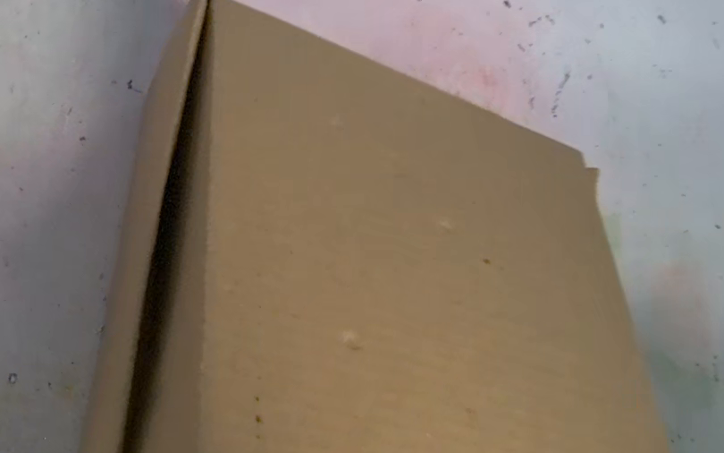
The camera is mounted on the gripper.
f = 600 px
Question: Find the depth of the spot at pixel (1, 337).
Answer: Looking through the camera, the spot at pixel (1, 337) is about 16.8 centimeters away.

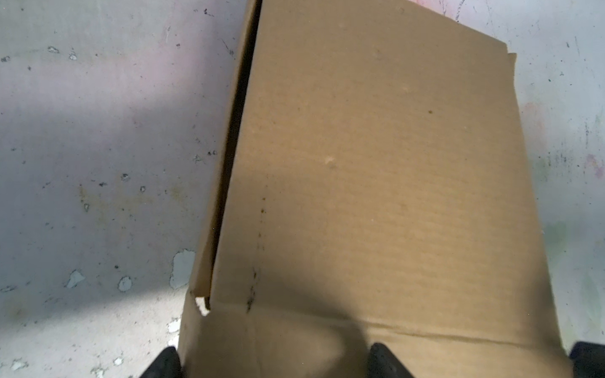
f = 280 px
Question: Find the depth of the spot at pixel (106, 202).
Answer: Looking through the camera, the spot at pixel (106, 202) is about 14.1 centimeters away.

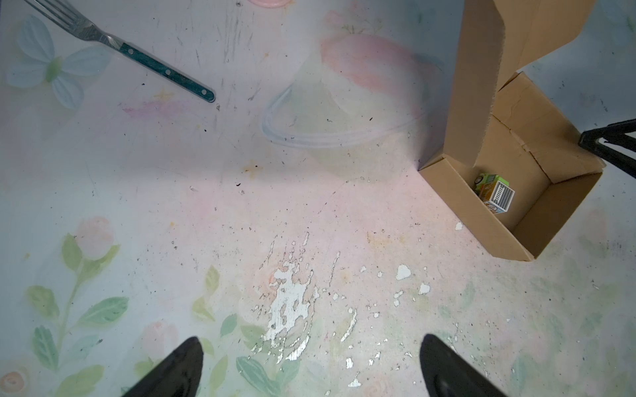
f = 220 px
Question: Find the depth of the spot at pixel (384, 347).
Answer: Looking through the camera, the spot at pixel (384, 347) is about 28.7 centimeters away.

